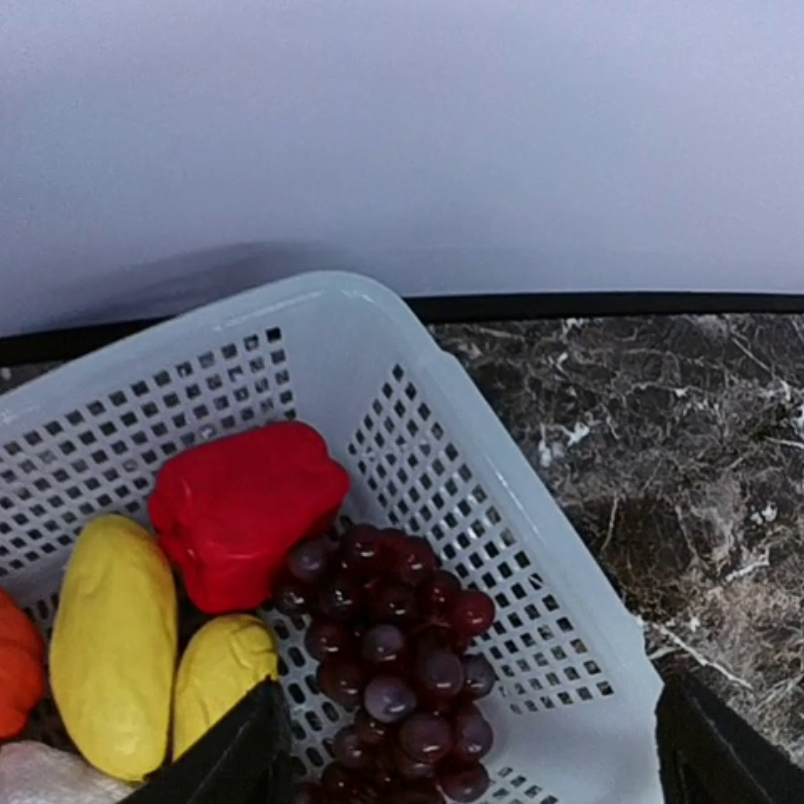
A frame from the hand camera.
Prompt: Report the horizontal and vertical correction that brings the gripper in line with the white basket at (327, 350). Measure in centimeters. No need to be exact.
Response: 7 cm left and 0 cm up to line up with the white basket at (327, 350).

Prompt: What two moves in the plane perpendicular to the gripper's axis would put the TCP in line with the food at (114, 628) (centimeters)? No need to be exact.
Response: To center the food at (114, 628) on the tool axis, the gripper moves 14 cm left and 7 cm down.

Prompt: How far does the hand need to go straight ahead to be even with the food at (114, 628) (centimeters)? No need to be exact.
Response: 8 cm ahead.

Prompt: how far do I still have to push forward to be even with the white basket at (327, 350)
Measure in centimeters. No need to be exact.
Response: That'd be 18 cm.

